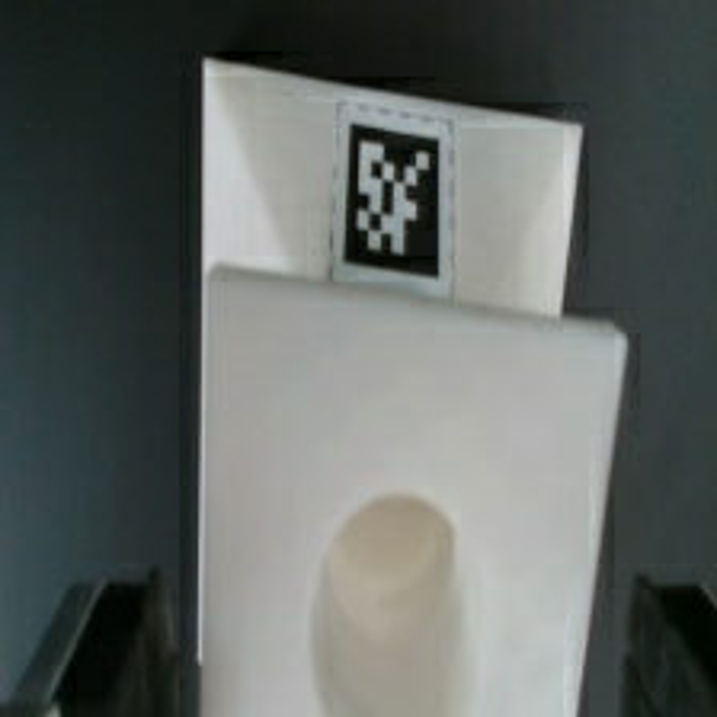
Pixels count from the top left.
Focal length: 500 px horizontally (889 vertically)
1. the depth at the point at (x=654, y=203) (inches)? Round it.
roughly 5 in
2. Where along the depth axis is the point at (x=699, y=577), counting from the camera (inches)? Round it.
roughly 6 in
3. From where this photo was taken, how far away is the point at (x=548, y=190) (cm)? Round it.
roughly 12 cm
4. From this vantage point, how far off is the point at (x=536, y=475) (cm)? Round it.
roughly 7 cm
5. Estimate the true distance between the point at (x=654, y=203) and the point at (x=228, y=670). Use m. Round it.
roughly 0.12 m
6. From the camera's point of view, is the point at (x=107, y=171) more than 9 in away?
no
